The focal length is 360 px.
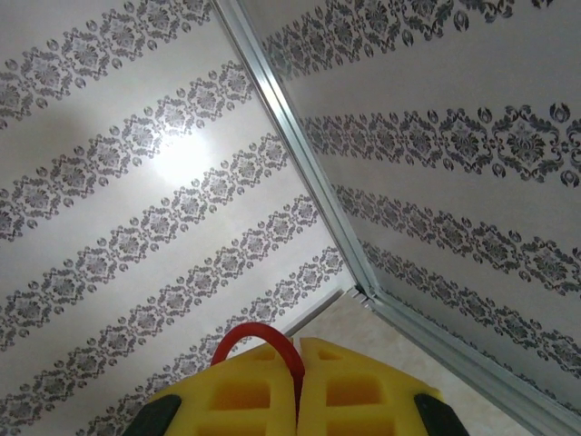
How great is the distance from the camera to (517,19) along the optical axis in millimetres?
233

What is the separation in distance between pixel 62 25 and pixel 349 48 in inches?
15.86

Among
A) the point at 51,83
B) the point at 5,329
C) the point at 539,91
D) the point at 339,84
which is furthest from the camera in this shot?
the point at 5,329

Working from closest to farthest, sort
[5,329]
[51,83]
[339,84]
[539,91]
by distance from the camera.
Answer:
[539,91] → [339,84] → [51,83] → [5,329]

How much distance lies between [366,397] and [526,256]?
36.3 cm

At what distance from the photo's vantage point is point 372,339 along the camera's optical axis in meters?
0.631

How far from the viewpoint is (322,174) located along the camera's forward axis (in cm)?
66.5

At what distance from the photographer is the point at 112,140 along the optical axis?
54.9 centimetres

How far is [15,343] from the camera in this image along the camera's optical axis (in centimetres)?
56.1

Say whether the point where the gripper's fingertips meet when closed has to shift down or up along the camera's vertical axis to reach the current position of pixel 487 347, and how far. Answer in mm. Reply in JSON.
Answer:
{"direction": "down", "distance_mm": 155}

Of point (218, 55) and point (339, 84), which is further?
point (218, 55)

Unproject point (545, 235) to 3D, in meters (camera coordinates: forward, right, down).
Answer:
(0.322, 0.232, 0.013)

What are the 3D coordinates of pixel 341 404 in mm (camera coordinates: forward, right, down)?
(72, 10, 37)

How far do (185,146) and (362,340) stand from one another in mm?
457

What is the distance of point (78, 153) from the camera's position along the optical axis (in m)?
0.535

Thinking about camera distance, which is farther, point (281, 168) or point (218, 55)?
point (281, 168)

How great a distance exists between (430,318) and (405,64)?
47.7 cm

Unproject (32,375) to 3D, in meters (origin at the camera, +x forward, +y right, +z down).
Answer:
(0.581, -0.425, 0.253)

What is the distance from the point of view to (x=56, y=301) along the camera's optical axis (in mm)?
571

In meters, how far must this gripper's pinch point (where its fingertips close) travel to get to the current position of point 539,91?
0.267

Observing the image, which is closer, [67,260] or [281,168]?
[67,260]

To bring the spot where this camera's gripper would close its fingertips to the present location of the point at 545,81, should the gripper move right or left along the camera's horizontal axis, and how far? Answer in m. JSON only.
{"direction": "right", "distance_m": 0.174}

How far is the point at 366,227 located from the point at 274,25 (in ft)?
1.200

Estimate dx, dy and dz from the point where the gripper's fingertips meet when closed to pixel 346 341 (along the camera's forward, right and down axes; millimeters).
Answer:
(561, 101, 185)

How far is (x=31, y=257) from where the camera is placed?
54.2 centimetres

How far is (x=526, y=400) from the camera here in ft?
1.486

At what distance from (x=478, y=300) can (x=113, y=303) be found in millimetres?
574
